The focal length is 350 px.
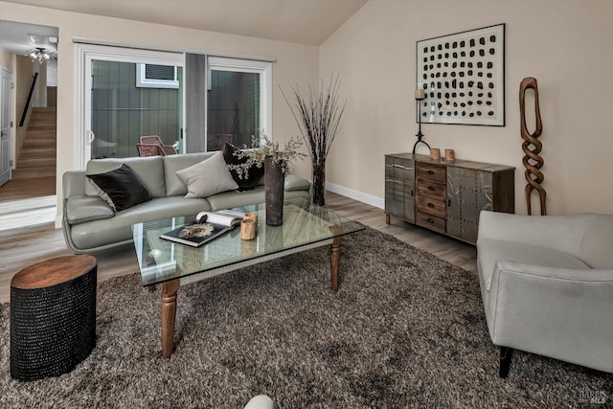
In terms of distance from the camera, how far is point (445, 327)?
6.86 ft

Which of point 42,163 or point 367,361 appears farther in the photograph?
point 42,163

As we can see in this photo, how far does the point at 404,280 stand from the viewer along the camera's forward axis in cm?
270

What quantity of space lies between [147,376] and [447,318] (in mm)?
1716

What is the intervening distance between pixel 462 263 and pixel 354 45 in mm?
3648

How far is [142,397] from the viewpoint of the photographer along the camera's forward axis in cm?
154

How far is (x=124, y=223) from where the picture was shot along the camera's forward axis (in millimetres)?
2912

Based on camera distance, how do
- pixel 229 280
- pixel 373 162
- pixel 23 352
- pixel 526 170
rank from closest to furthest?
pixel 23 352
pixel 229 280
pixel 526 170
pixel 373 162

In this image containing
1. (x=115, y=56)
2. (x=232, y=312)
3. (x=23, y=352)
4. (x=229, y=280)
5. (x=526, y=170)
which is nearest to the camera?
(x=23, y=352)

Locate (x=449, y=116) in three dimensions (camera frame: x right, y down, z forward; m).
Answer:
(1.61, -0.99, 3.96)

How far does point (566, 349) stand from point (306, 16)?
4.89 m

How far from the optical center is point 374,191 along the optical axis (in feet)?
17.0

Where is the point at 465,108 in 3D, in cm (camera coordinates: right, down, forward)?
(171, -103, 377)

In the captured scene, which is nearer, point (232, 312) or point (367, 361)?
point (367, 361)

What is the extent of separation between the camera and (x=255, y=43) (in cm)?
525

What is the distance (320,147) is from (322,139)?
0.20 metres

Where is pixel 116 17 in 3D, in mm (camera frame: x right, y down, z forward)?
(-2275, -2235, 4203)

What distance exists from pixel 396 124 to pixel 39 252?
420 centimetres

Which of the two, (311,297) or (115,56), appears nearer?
(311,297)

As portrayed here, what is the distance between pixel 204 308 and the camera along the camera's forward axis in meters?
2.27

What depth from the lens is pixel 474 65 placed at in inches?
143

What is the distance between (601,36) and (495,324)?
8.51ft

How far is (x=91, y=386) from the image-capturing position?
1.59 m
